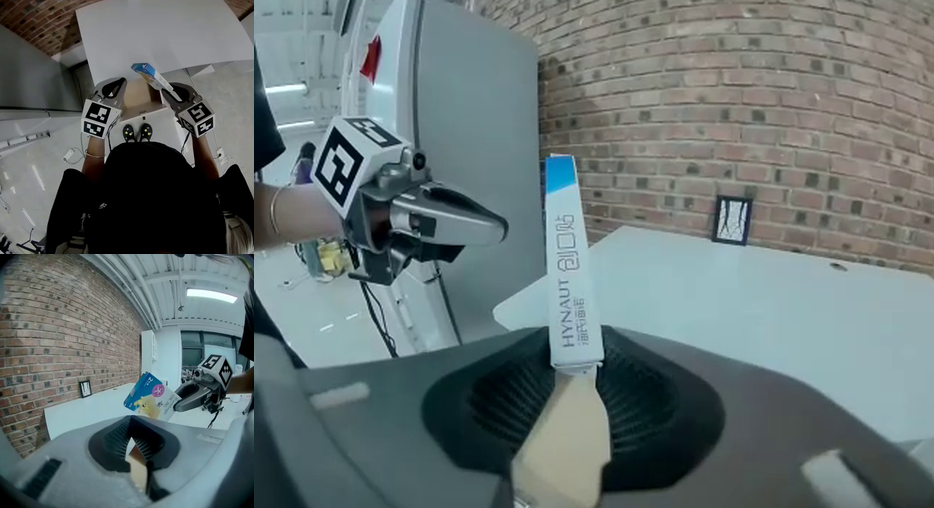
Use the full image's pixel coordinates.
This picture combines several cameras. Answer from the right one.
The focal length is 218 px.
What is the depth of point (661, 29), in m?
0.579
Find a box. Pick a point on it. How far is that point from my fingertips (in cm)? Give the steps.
Where the fingertips would meet: pixel (566, 326), depth ≈ 10.7 cm
Box: pixel (568, 282), depth ≈ 11.1 cm
Ahead = object depth - fingertip depth = 11.1 - 10.7 = 0.4 cm
Right of the fingertips ≈ 0.1 cm
Down from the fingertips ≈ -2.3 cm
Total distance = √(ahead² + right² + down²) = √(0.4² + 0.1² + (-2.3)²) = 2.3 cm
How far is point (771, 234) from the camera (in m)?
0.569
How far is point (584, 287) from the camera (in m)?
0.110
